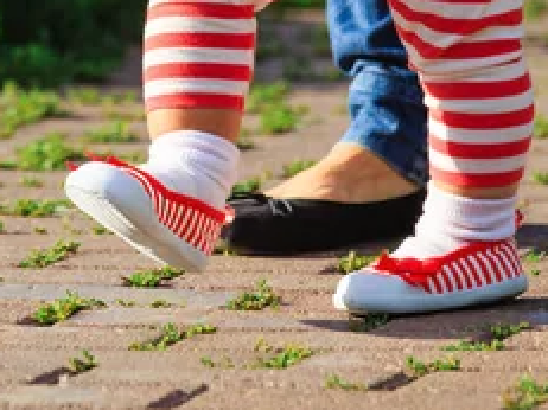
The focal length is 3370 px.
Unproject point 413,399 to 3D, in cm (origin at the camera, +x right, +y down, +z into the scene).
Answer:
(17, 24, 424)

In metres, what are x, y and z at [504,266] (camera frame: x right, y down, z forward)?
(0.34, 0.09, 4.99)

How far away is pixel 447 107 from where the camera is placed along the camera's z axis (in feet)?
16.2

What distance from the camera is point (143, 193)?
15.0 ft

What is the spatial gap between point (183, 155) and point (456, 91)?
17.1 inches

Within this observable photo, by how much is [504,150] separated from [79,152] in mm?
1968

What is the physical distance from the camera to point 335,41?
596cm

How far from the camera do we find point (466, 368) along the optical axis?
175 inches

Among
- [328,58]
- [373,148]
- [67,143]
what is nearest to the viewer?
[373,148]

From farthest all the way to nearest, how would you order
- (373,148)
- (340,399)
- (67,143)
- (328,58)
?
(328,58) > (67,143) > (373,148) > (340,399)

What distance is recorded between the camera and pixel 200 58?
4.78 meters

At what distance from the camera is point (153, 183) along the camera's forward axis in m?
4.63

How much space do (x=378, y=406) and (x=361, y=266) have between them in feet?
4.14

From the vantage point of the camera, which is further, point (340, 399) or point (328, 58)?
point (328, 58)

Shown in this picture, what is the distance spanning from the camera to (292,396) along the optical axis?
4.26 m

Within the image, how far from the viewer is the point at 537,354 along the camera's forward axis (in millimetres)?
4565

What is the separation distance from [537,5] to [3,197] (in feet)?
10.6

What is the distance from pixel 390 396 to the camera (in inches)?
168

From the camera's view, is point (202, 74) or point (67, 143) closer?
point (202, 74)

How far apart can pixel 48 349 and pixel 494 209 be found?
0.77m

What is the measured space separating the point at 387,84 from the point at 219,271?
0.61m

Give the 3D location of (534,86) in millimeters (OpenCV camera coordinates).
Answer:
(594, -270, 7695)

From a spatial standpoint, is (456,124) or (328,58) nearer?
(456,124)
